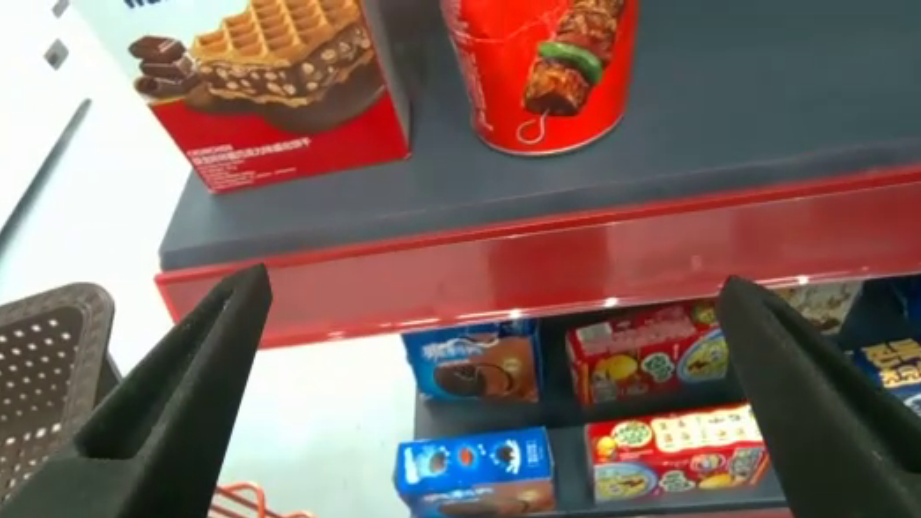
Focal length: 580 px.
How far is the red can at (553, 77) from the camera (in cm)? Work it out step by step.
Actual size ≈ 6.3 cm
Opposite edges: (465, 77), (629, 77)
Size in the image = 629 - 465 = 164 px
Depth = focal length × actual size / size in the image = 580 × 6.3 / 164 = 22.3 cm
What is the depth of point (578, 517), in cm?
53.4
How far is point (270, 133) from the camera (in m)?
0.241
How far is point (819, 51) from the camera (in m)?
0.239
